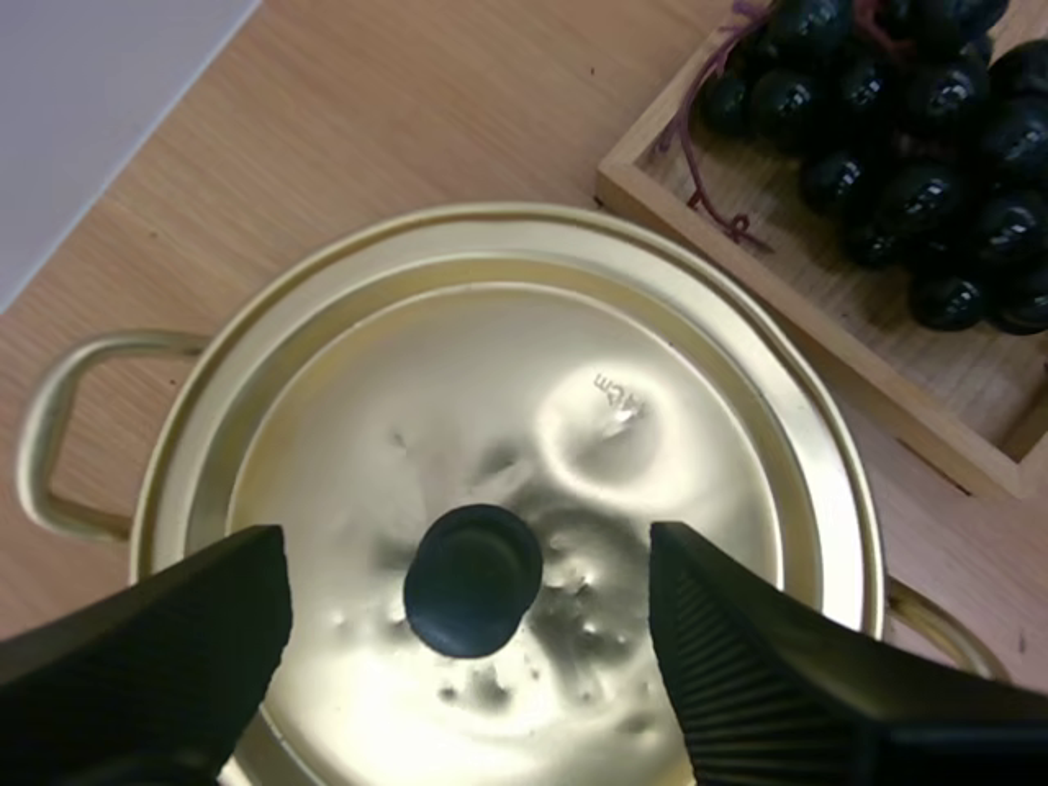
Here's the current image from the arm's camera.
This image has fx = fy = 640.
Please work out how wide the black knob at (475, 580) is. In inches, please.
Around 1.0 in across.
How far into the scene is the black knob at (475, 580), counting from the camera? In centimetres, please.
The camera is 11.9 cm from the black knob at (475, 580).
